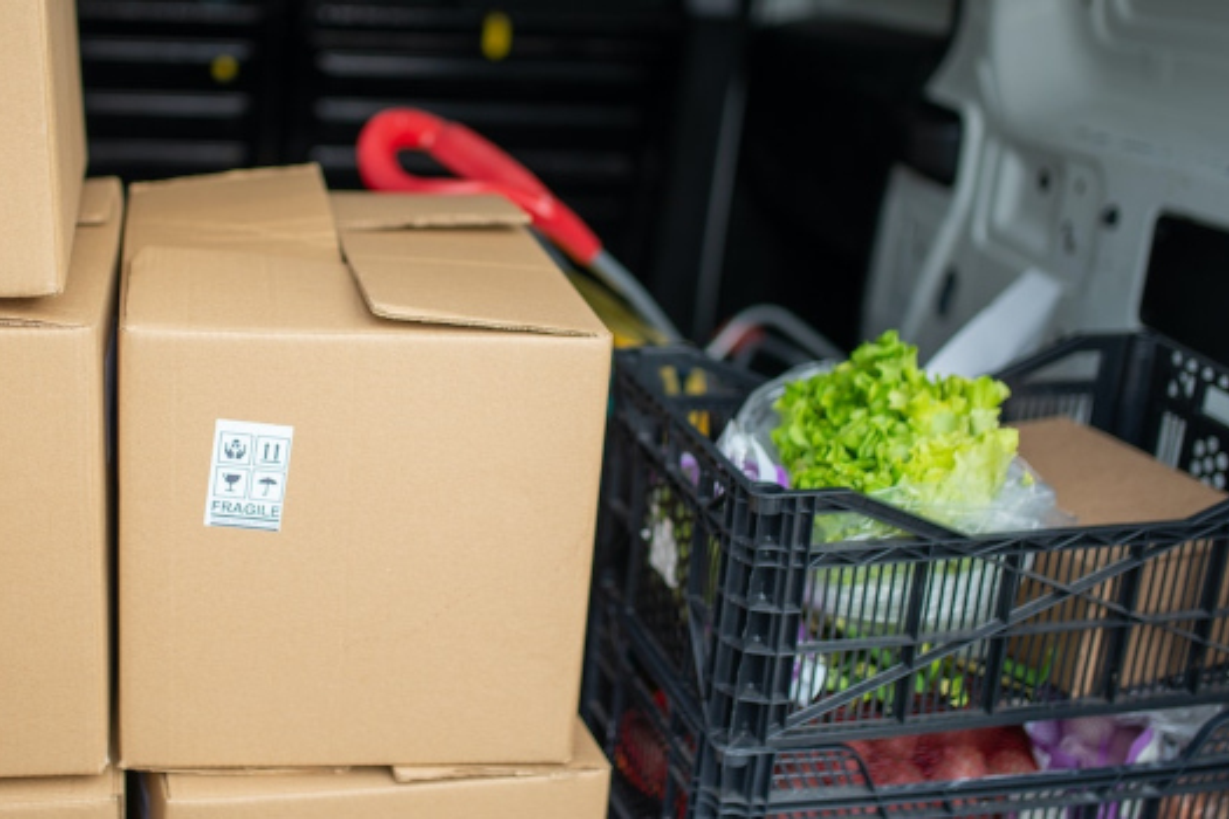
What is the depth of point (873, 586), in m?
1.396
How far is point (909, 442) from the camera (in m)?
1.429
